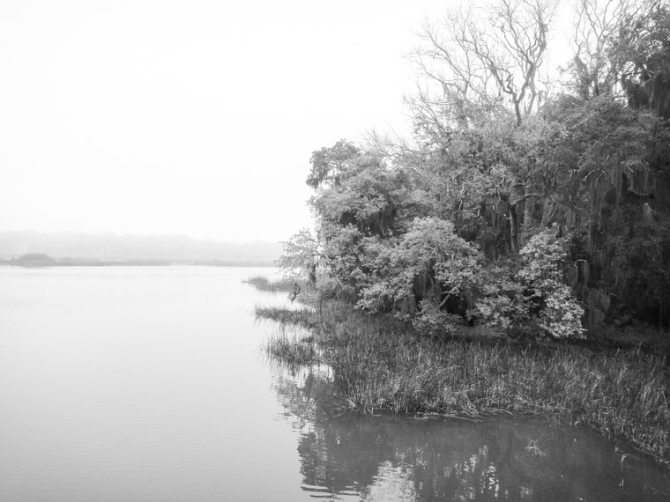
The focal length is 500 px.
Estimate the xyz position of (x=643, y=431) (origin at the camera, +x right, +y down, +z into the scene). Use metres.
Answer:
(6.44, 3.76, 10.36)

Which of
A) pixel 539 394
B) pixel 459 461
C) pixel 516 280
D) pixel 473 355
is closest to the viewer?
pixel 459 461

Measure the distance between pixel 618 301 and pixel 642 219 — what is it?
620 cm

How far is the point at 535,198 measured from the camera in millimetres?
20469

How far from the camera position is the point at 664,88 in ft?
53.3

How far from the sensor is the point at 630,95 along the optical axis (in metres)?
17.2

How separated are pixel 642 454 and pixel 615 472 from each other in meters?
1.22

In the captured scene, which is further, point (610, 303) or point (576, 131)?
point (610, 303)

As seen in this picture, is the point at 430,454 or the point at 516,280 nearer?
the point at 430,454

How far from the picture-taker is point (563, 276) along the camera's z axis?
18547mm

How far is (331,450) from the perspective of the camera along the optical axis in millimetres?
9734

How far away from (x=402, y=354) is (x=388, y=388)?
312 centimetres

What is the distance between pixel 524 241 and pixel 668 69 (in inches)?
287

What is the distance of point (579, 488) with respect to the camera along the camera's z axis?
8.42 m

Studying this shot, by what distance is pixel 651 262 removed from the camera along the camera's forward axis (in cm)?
1914

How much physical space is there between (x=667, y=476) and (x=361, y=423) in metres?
5.85

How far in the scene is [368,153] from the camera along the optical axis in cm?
2500

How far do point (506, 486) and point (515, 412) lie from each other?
405 centimetres

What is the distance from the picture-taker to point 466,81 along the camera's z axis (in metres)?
27.5

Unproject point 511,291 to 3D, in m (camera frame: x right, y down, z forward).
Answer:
(6.41, 1.49, 18.03)

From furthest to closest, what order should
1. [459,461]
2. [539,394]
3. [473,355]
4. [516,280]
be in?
[516,280]
[473,355]
[539,394]
[459,461]

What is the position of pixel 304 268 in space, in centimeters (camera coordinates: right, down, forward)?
(-152, 86, 2489)

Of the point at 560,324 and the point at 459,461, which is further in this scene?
the point at 560,324
